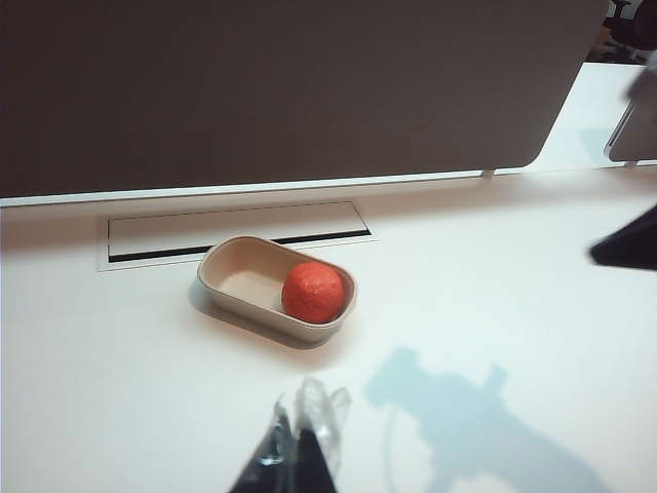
forward gap from the gripper tips along the gripper's pointing direction to the orange: 367 mm
